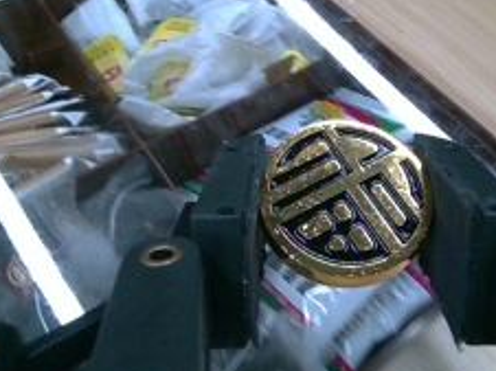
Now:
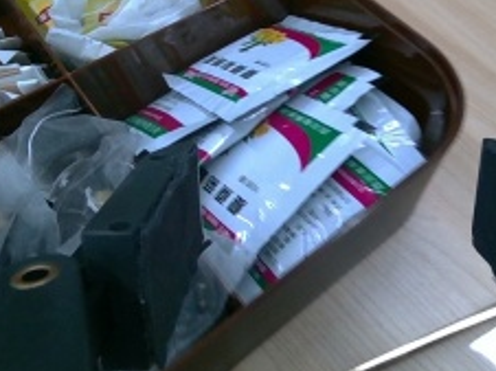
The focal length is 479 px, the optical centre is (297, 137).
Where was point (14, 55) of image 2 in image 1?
[82, 117]
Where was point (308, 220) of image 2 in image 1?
[377, 307]
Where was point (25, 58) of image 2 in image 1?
[88, 118]
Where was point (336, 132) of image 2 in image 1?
hidden
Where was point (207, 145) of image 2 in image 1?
hidden
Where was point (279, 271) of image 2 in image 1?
[353, 360]
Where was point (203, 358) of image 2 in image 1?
out of view
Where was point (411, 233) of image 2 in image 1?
hidden
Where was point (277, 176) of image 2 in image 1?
hidden
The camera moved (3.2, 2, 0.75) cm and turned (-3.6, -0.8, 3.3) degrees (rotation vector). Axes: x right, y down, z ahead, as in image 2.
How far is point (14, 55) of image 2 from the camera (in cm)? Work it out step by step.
Same point in image 1: (82, 117)
Lens distortion: small
Without the rotation = (82, 117) rotated by (3.6, 0.8, -3.3) degrees = (88, 99)
Parallax in x = 88 - 14 = 74 px
Pixels from centre = 88 - 297 = -209 px
Depth = (focal length * move right - pixels from centre * move ahead) / parallax = (479 * 3.2 - (-209) * 0.75) / 74 = (1532.8 - (-156.75)) / 74 = 1689.55 / 74 = 22.8 cm
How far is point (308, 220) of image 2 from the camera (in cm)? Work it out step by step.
Same point in image 1: (377, 307)
Lens distortion: small
Without the rotation = (377, 307) rotated by (3.6, 0.8, -3.3) degrees = (391, 269)
Parallax in x = 391 - 308 = 83 px
Pixels from centre = 391 - 297 = 94 px
Depth = (focal length * move right - pixels from centre * move ahead) / parallax = (479 * 3.2 - 94 * 0.75) / 83 = (1532.8 - 70.5) / 83 = 1462.3 / 83 = 17.6 cm
